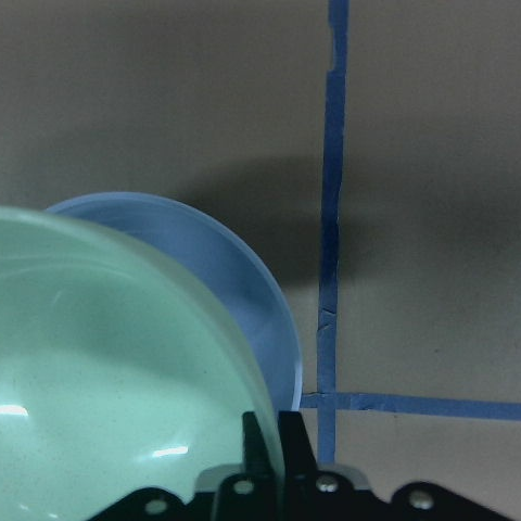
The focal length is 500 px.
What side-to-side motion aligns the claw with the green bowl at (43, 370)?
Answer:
left 0.08 meters
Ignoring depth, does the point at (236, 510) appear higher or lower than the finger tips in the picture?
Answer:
lower
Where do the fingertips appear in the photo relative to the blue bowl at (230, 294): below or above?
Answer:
below
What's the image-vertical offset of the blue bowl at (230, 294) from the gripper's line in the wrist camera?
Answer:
up 0.03 meters
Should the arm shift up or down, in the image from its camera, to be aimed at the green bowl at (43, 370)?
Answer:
up
